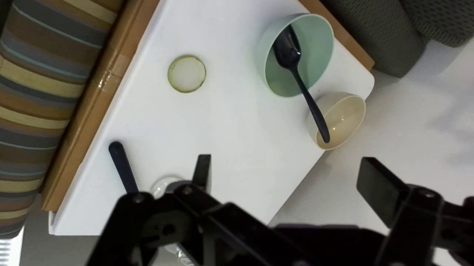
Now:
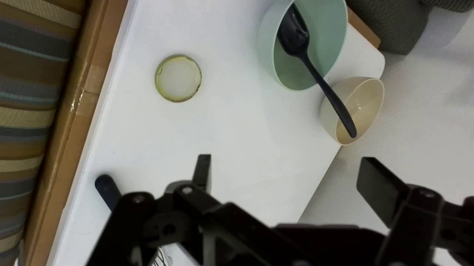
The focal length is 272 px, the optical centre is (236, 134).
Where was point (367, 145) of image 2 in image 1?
[354, 153]
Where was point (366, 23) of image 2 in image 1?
[363, 45]
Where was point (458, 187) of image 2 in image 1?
hidden
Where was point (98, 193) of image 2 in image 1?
[110, 156]
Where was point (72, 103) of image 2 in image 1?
[100, 82]
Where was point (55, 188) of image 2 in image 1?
[76, 147]
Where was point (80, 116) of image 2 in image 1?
[104, 93]
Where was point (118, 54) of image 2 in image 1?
[142, 48]
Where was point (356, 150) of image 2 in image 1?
[342, 156]
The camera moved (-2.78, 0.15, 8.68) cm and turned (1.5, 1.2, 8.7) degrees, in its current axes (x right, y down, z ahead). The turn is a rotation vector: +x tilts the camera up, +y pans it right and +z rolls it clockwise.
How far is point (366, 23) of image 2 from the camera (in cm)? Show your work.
In image 1: (363, 45)
Lens distortion: small
Corrected for the turn = (363, 45) rotated by (-1.5, -1.2, -8.7) degrees = (341, 36)
Disparity in x = 341 - 366 = -25 px
Pixels from centre = 341 - 236 = 105 px
Depth = (focal length * move right - pixels from centre * move ahead) / disparity = (272 * (-2.78) - 105 * 8.68) / (-25) = (-756.16 - 911.4) / (-25) = -1667.56 / (-25) = 66.7 cm
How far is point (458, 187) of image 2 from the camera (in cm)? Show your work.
In image 1: hidden, so can't triangulate
Estimated depth ~ 71.3 cm
